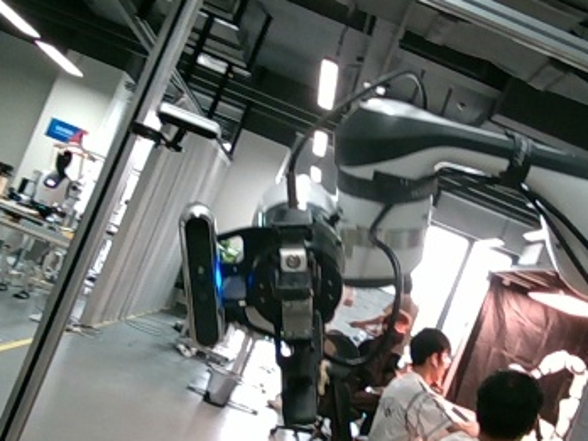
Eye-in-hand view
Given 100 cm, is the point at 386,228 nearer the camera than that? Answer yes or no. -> Yes.
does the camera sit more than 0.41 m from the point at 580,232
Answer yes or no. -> Yes.
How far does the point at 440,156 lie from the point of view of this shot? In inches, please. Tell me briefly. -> The camera sees the point at 440,156 at a depth of 21.8 in.
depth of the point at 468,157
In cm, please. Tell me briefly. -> The estimated depth of the point at 468,157 from the camera is 55.5 cm.
